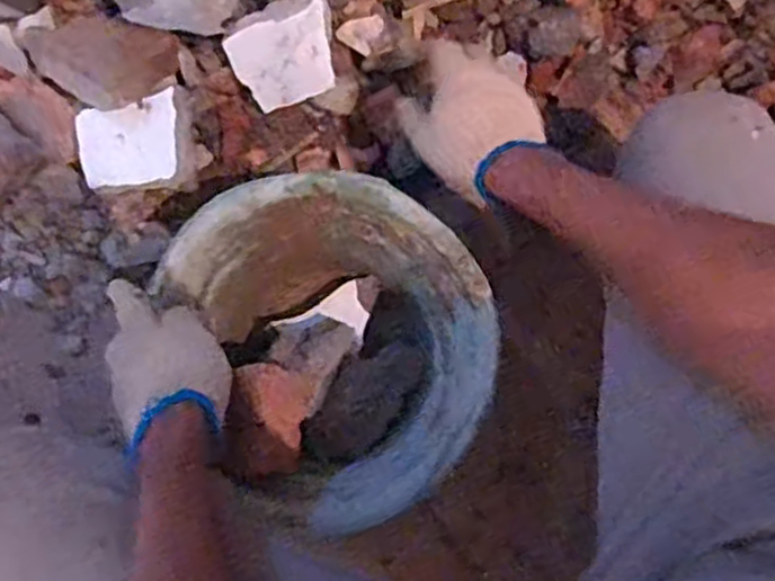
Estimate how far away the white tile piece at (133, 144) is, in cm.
70.8
